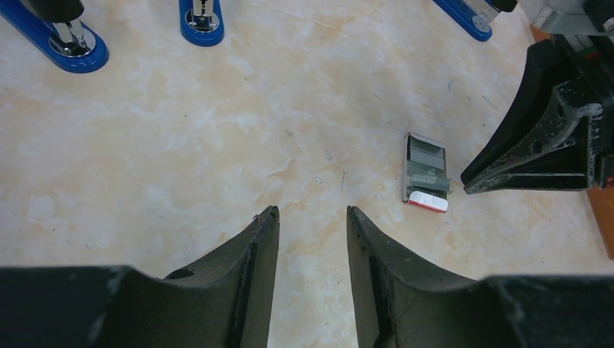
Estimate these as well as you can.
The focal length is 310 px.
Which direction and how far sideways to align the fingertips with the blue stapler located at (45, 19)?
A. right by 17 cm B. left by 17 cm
B
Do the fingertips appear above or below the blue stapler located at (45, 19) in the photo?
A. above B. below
B
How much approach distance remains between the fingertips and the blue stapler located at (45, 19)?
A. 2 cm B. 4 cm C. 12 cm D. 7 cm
C
